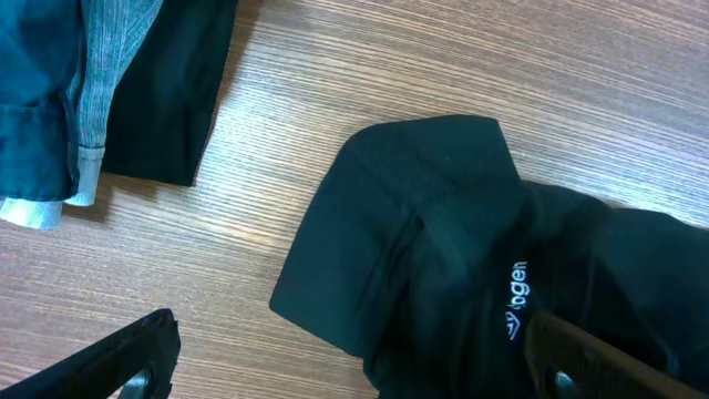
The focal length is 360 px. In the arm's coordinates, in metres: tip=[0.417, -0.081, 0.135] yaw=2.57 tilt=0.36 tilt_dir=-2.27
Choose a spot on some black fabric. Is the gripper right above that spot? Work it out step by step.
Black fabric: at (40, 27)
Where the gripper would land: (343, 233)
Offset right in the image ≈ -0.118 m
Offset up in the image ≈ 0.093 m
Image right, in the arm's axes = (cos(yaw), sin(yaw)) = (cos(2.57), sin(2.57)) = (-0.841, 0.541)
Image up, in the arm's axes = (-sin(yaw), cos(yaw)) = (-0.541, -0.841)
Move = offset right · image right + offset up · image up = -0.118 · (-0.841, 0.541) + 0.093 · (-0.541, -0.841) = (0.049, -0.142) m
Goal = tip + move = (0.417, -0.081) + (0.049, -0.142) = (0.466, -0.223) m
Distance to move = √(0.049² + (-0.142)²) = 0.150 m
Lined up (within 0.02 m)? 0.150 ≥ 0.02, so no
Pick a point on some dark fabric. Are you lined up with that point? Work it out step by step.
Dark fabric: at (168, 87)
Where the gripper would land: (343, 233)
Offset right in the image ≈ -0.094 m
Offset up in the image ≈ 0.083 m
Image right, in the arm's axes = (cos(yaw), sin(yaw)) = (cos(2.57), sin(2.57)) = (-0.841, 0.541)
Image up, in the arm's axes = (-sin(yaw), cos(yaw)) = (-0.541, -0.841)
Move = offset right · image right + offset up · image up = -0.094 · (-0.841, 0.541) + 0.083 · (-0.541, -0.841) = (0.034, -0.121) m
Goal = tip + move = (0.417, -0.081) + (0.034, -0.121) = (0.451, -0.202) m
Distance to move = √(0.034² + (-0.121)²) = 0.126 m
Lined up (within 0.02 m)? 0.126 ≥ 0.02, so no
